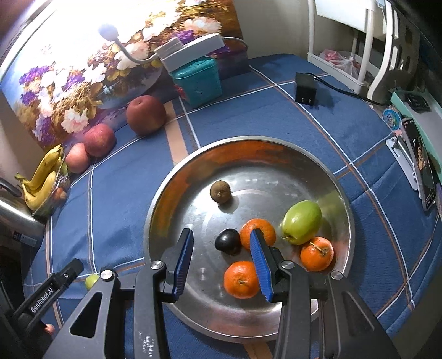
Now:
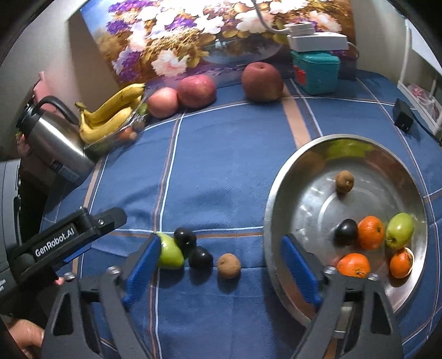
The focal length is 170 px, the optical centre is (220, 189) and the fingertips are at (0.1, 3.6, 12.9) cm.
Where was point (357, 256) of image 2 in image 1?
[239, 265]
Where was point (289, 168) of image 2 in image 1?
[157, 200]
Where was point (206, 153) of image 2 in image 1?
[111, 199]
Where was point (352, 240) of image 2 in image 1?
[235, 248]
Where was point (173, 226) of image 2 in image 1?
[102, 267]
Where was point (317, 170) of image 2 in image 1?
[193, 188]
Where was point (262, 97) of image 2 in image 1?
[146, 130]
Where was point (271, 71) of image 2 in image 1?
[147, 103]
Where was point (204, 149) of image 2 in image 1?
[109, 196]
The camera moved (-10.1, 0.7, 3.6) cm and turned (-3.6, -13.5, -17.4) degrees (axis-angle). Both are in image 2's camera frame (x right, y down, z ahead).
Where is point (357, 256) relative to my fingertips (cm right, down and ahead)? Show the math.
Same point in image 1: (239, 265)
Lens distortion: too large to triangulate
Depth ≈ 11.4 cm
Right of the camera ≈ 13.2 cm
Down from the camera ≈ 6.5 cm
Offset = (right, down, depth) - fingertips = (13.2, 6.5, 11.4) - (0.1, 3.6, 12.9) = (13.1, 2.9, -1.5) cm
If I closed now, would that point be between the fingertips? no
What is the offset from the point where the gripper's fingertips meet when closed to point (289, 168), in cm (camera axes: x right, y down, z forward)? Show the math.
Same point in image 1: (157, 200)
Lens distortion: too large to triangulate
Depth ≈ 16.9 cm
Right of the camera ≈ 7.3 cm
Down from the camera ≈ -2.2 cm
Offset = (right, down, depth) - fingertips = (7.3, -2.2, 16.9) - (0.1, 3.6, 12.9) = (7.2, -5.8, 4.0) cm
If I closed now, would that point be between the fingertips? no
